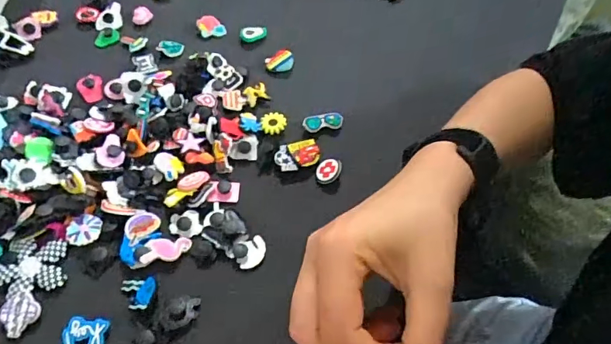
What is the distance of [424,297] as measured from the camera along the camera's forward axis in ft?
0.688

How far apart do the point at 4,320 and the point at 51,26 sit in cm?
32.0

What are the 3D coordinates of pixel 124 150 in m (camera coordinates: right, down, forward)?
(-0.156, -0.019, 0.381)

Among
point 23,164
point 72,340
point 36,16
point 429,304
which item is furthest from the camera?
point 36,16

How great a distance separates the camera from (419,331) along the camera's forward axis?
206mm

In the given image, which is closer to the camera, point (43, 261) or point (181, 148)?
point (43, 261)

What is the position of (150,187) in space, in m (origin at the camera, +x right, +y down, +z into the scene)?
(-0.129, 0.013, 0.369)

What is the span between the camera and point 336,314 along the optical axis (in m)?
0.216

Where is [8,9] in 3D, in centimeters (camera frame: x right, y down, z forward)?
(-32.1, -17.5, 47.6)

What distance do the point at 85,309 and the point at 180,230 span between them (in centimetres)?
8.4

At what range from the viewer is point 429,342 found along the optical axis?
0.204 meters

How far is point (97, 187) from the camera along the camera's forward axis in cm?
36.1

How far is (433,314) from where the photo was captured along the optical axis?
0.680ft

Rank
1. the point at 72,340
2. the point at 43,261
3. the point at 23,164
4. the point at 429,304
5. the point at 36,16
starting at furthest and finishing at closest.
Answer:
the point at 36,16 → the point at 23,164 → the point at 43,261 → the point at 72,340 → the point at 429,304

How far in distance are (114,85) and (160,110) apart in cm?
5.6

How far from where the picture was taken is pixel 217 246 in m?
0.338

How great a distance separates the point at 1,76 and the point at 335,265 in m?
0.413

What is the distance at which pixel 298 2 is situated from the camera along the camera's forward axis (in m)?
0.571

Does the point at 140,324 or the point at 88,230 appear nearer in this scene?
the point at 140,324

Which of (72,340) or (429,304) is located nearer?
(429,304)

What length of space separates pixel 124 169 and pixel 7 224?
93 mm

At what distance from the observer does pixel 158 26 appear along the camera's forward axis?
48.3 centimetres

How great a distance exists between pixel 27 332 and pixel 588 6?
0.817 meters
